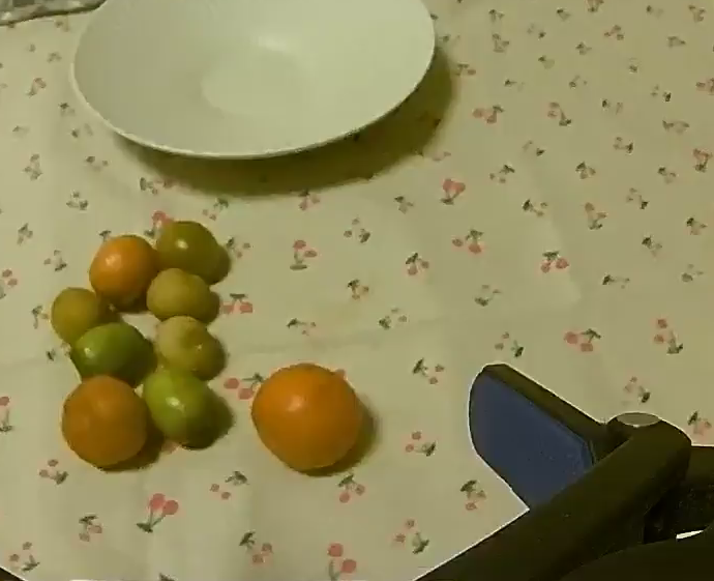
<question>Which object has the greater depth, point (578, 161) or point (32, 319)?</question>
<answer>It's point (578, 161).</answer>
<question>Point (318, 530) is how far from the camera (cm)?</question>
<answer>It's 29.4 centimetres away.</answer>
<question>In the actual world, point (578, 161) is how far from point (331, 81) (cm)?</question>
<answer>Estimated: 15.5 centimetres.</answer>
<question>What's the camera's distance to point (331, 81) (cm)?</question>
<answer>The camera is 45.4 centimetres from point (331, 81).</answer>
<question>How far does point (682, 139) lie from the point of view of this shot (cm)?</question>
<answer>Its depth is about 42.8 centimetres.</answer>
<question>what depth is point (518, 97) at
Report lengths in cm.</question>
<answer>Maybe 45.3 centimetres.</answer>
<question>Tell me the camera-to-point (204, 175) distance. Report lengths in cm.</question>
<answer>Roughly 41.5 centimetres from the viewpoint.</answer>
